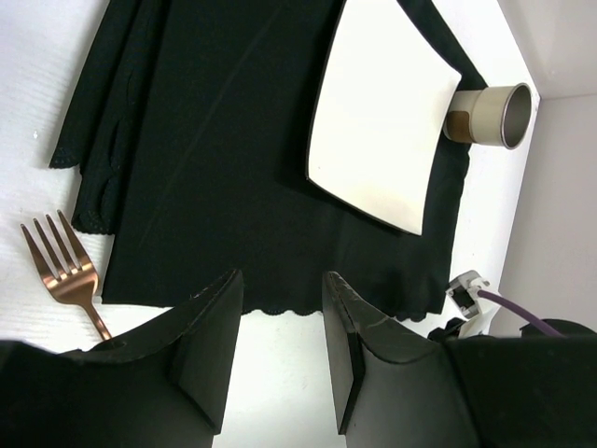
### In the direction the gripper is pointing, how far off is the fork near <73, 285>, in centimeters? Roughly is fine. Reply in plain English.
Projected onto the approach axis, the distance from the fingertips to the fork near <73, 285> comes to 3 cm.

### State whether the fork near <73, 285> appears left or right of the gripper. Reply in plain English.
In this image, the fork near <73, 285> sits on the gripper's left.

